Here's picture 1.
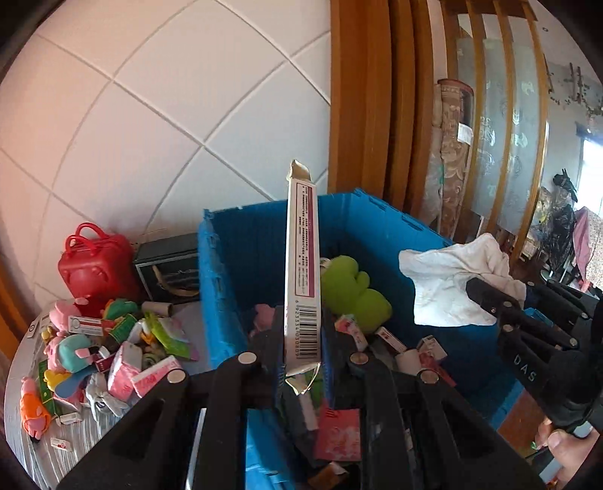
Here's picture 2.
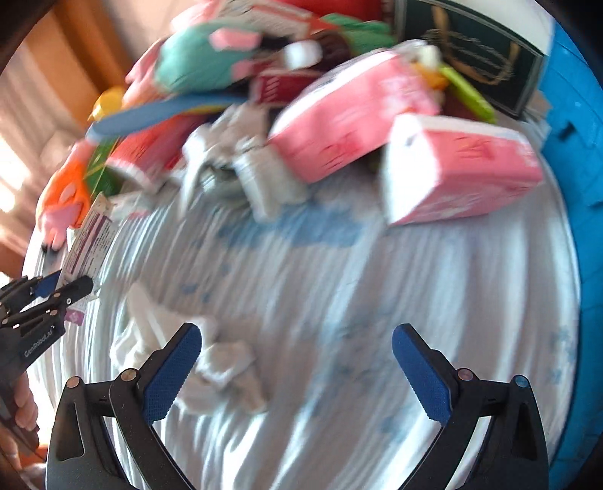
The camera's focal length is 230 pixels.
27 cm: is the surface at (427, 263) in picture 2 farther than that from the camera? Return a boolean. False
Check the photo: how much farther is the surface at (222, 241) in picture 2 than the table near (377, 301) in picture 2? 3.2 cm.
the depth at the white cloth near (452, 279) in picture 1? 15.5 cm.
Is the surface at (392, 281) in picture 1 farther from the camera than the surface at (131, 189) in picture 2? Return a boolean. True
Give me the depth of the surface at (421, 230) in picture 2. 17.2 cm.
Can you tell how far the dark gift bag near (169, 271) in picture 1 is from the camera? 57.8 cm.
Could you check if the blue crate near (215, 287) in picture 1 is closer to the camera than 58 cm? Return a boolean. True
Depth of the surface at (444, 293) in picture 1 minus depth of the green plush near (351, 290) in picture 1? -34.2 cm.
